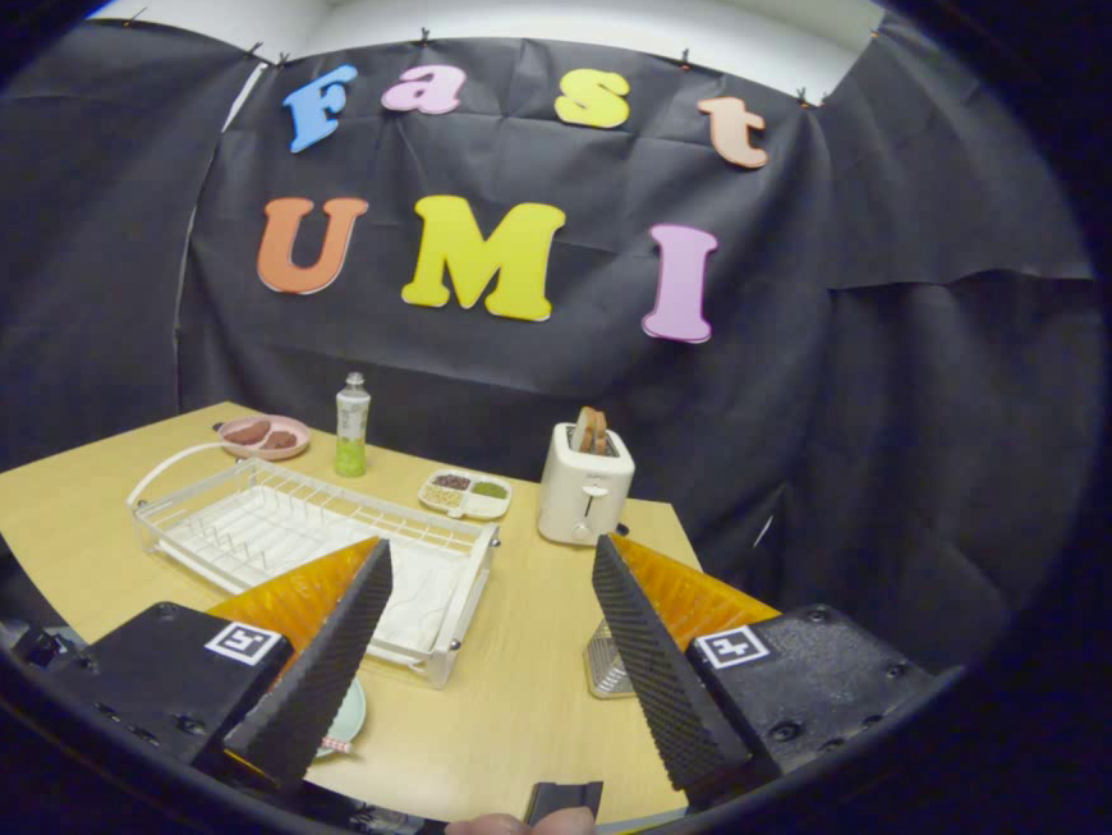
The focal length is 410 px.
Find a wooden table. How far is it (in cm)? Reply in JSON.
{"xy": [514, 680], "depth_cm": 30.1}
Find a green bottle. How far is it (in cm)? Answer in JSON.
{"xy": [349, 430], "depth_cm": 68.7}
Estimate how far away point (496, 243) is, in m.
0.850
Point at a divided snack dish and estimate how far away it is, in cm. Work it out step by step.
Position in the image: (467, 494)
Edges: (422, 486), (509, 505)
Size in the image = √((509 - 422)² + (505 - 486)²) = 89 px
Physical size ≈ 15.6 cm
Distance from the camera = focal length × physical size / size in the image = 410 × 15.6 / 89 = 71.9 cm
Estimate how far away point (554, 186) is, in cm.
79.3
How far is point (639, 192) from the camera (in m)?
0.776
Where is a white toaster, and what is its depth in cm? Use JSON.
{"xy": [582, 487], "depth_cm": 58.2}
